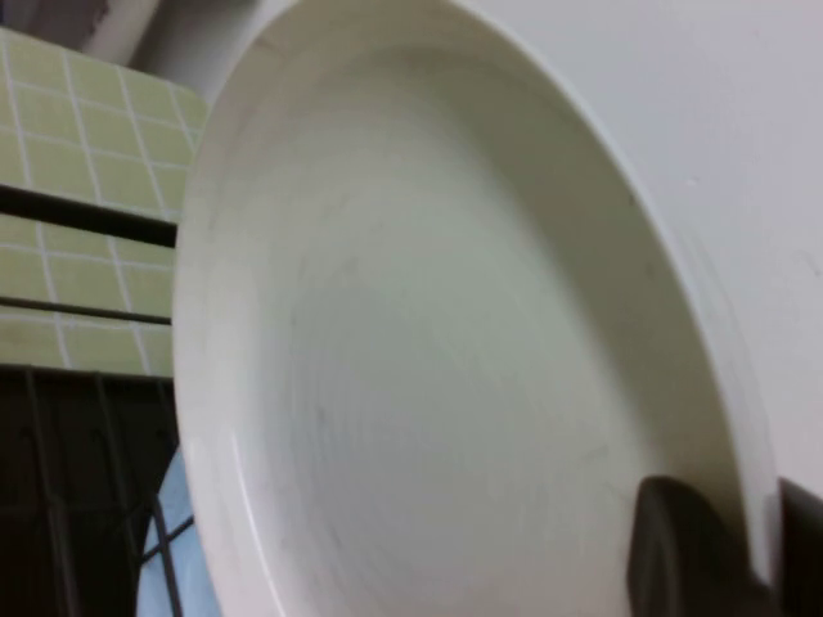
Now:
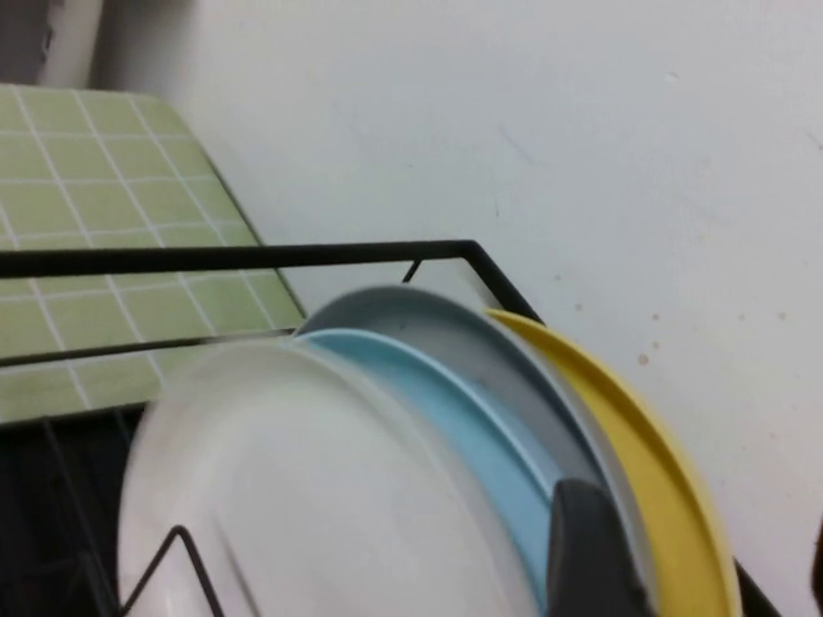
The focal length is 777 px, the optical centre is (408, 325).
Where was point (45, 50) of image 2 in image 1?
[96, 23]
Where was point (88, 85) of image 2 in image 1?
[125, 66]
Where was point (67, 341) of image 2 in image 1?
[60, 297]
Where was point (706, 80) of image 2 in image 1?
[720, 191]
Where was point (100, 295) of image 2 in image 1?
[102, 263]
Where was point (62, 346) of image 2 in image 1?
[54, 300]
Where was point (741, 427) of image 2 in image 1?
hidden
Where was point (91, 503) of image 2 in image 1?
[51, 459]
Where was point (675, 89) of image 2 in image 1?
[690, 193]
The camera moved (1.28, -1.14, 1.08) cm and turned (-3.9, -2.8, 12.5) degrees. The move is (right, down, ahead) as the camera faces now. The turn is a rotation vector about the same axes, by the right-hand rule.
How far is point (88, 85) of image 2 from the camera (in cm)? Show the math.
In image 1: (125, 66)
Lens distortion: small
Corrected for the turn = (125, 66) rotated by (3.9, 2.8, -12.5) degrees = (106, 76)
Parallax in x = 106 - 88 = 18 px
Pixels from centre = 106 - 408 = -302 px
Depth = (focal length * move right - pixels from centre * move ahead) / parallax = (777 * 1.28 - (-302) * 1.08) / 18 = (994.56 - (-326.16)) / 18 = 1320.72 / 18 = 73.4 cm
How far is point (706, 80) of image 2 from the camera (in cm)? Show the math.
In image 1: (720, 191)
Lens distortion: small
Corrected for the turn = (720, 191) rotated by (3.9, 2.8, -12.5) degrees = (727, 61)
Parallax in x = 727 - 706 = 21 px
Pixels from centre = 727 - 408 = 319 px
Depth = (focal length * move right - pixels from centre * move ahead) / parallax = (777 * 1.28 - 319 * 1.08) / 21 = (994.56 - 344.52) / 21 = 650.04 / 21 = 31.0 cm
